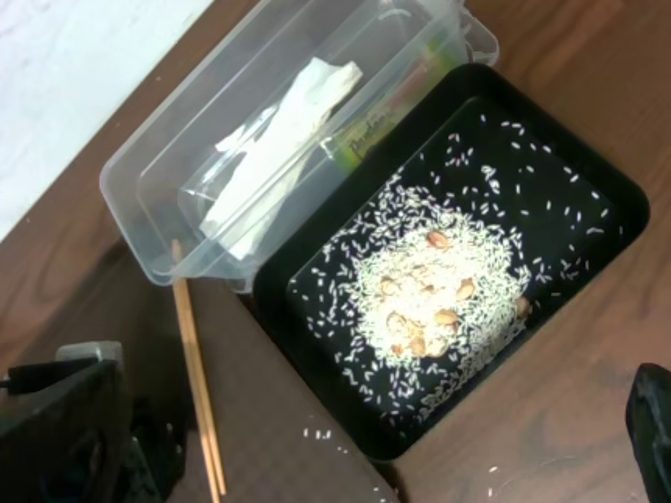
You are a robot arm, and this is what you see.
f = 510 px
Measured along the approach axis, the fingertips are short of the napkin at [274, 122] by 40 centimeters.
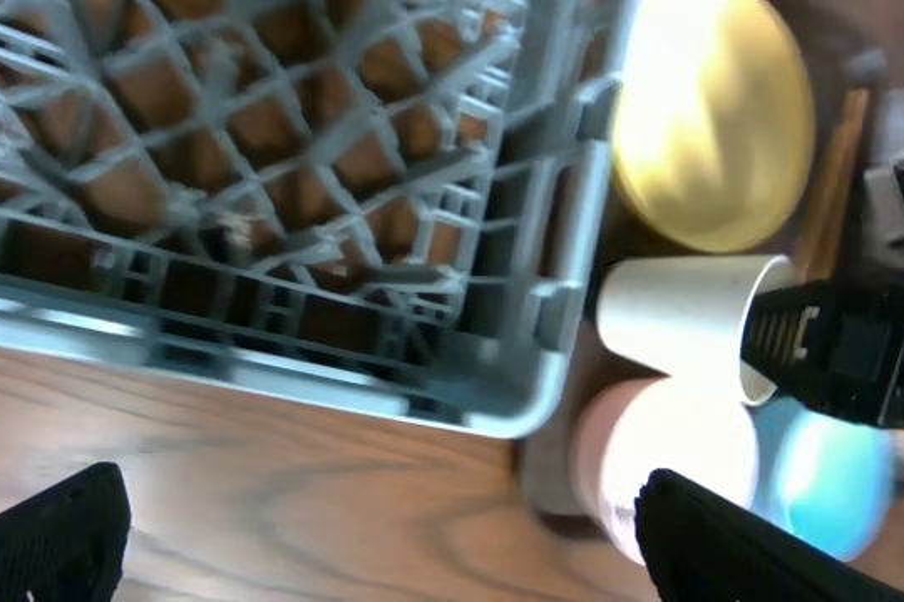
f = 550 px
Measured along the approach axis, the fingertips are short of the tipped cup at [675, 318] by 20 centimeters.
